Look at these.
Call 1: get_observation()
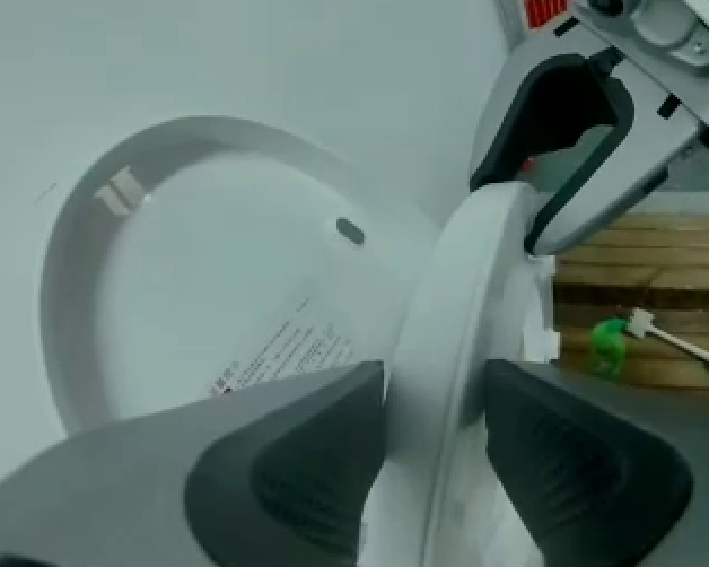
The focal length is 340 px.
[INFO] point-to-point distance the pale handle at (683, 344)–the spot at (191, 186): 113 centimetres
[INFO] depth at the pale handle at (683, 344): 69 centimetres
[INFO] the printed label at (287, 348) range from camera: 32 centimetres
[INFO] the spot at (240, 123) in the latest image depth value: 25 centimetres
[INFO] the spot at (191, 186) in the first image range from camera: 26 centimetres
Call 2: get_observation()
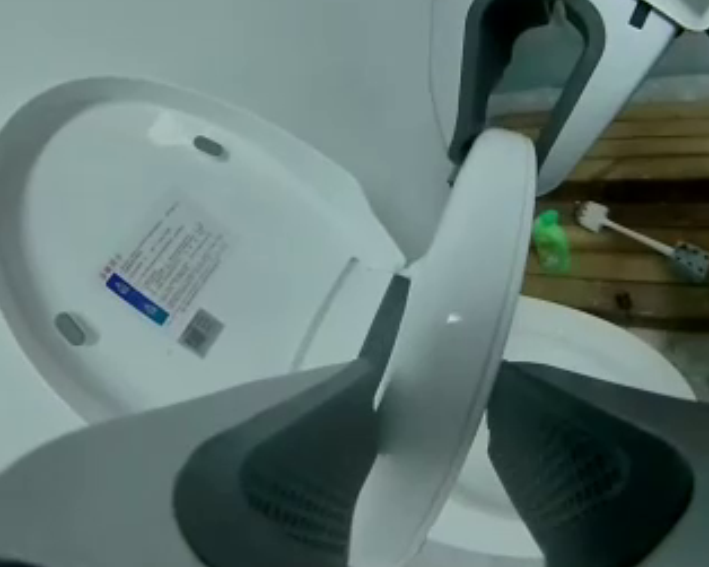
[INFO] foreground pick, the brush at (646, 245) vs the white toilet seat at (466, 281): the white toilet seat
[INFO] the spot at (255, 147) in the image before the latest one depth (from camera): 28 centimetres
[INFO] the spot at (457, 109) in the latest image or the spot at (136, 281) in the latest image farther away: the spot at (136, 281) in the latest image
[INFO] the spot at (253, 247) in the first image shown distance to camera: 30 centimetres
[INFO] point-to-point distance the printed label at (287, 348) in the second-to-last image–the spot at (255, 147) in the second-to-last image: 18 centimetres
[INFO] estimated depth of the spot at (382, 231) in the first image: 39 centimetres
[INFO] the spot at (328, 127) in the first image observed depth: 41 centimetres
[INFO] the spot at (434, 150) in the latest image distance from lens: 94 centimetres
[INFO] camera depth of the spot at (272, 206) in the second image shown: 48 centimetres
